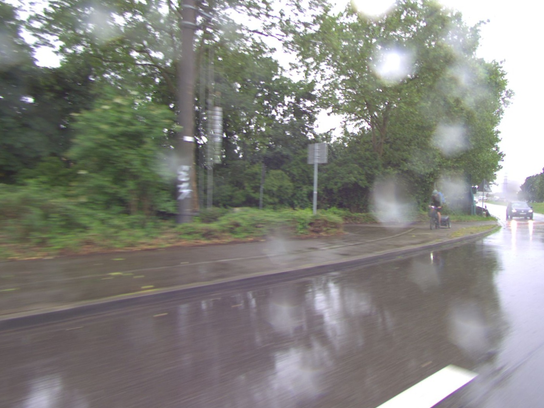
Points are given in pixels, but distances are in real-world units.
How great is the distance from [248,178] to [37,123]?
435 inches

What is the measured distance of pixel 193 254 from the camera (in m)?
8.61

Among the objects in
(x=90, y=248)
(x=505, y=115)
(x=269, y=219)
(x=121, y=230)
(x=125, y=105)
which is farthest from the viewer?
(x=505, y=115)

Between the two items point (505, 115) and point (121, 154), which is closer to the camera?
point (121, 154)

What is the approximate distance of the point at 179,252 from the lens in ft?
30.7

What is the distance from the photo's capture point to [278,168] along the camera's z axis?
2321 centimetres

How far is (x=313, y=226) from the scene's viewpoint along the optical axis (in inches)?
529

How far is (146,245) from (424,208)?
23.2 metres

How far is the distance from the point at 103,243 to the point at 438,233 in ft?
37.6

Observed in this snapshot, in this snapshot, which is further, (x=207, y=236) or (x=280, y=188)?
(x=280, y=188)

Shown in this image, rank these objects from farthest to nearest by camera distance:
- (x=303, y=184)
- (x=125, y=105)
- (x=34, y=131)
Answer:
(x=303, y=184)
(x=34, y=131)
(x=125, y=105)

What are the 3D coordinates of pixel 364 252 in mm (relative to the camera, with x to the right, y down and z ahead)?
(2266, 1131, 9487)

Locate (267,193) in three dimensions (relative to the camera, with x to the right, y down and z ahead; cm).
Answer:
(-23, -51, 1972)

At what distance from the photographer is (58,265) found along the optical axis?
7155 mm

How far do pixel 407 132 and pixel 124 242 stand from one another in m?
21.8

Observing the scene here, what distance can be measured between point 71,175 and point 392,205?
1876cm

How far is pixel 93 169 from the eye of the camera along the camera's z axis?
1053 centimetres

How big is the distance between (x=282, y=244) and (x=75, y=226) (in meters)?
5.25

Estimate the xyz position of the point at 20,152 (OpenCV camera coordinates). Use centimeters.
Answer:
(-1044, -207, 1608)

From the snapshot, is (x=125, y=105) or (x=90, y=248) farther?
(x=125, y=105)

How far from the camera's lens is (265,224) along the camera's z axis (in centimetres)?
1199

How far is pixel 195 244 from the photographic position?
396 inches

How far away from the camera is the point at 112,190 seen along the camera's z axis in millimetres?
10085
